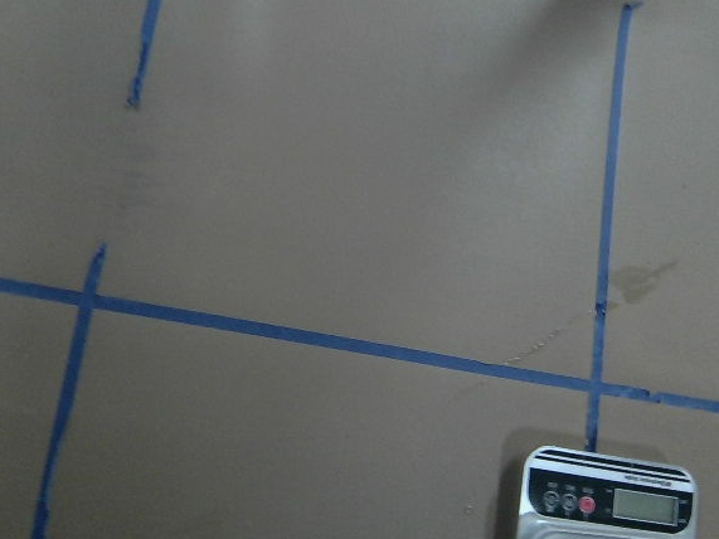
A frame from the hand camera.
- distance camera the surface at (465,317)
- approx. 47.2 centimeters
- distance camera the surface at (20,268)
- approx. 41.2 centimeters
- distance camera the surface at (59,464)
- approx. 40.4 centimeters
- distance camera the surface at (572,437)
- approx. 47.8 centimeters
